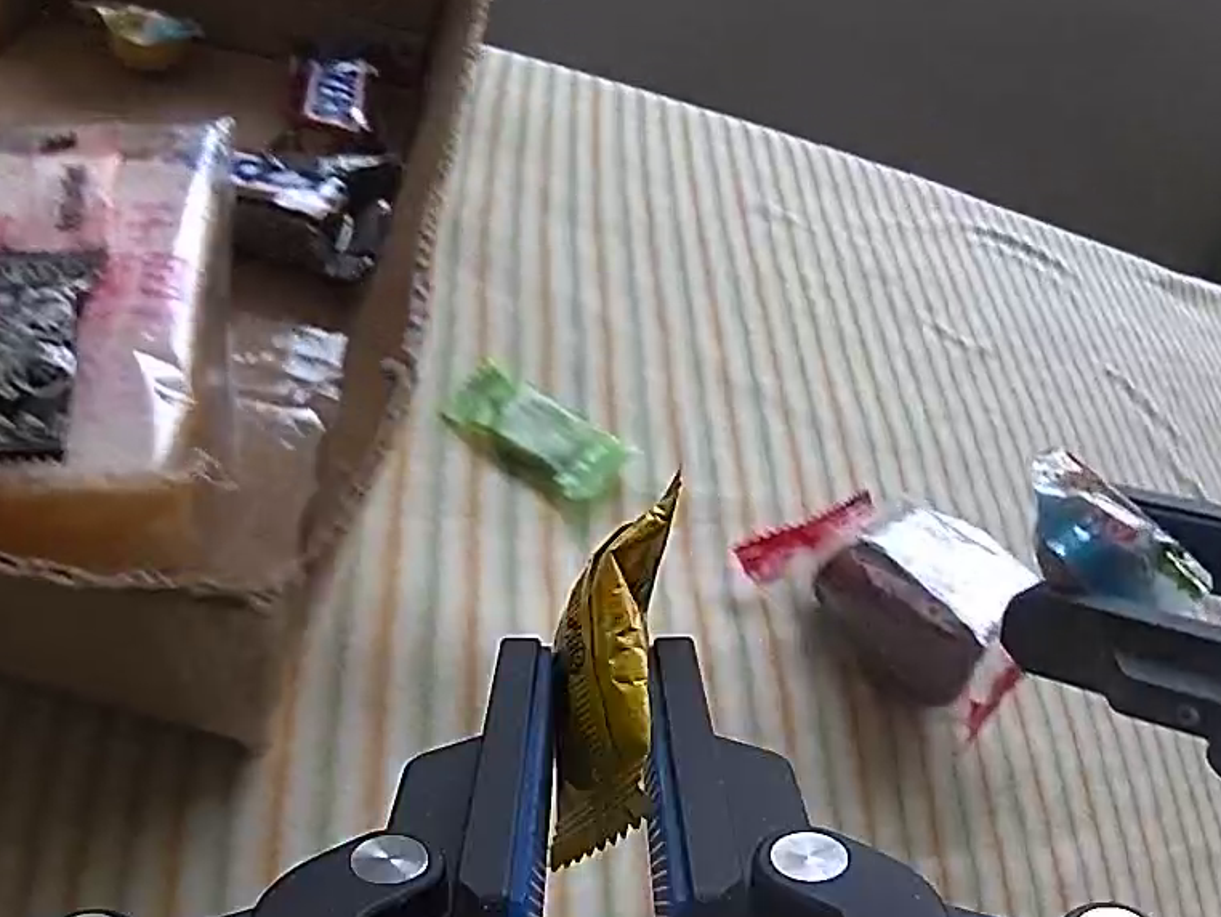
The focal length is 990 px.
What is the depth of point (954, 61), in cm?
77.7
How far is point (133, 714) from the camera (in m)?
0.17
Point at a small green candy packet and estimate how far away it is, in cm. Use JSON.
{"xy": [503, 414], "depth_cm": 25.0}
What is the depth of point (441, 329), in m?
0.27
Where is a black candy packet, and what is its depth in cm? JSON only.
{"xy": [5, 408], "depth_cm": 15.0}
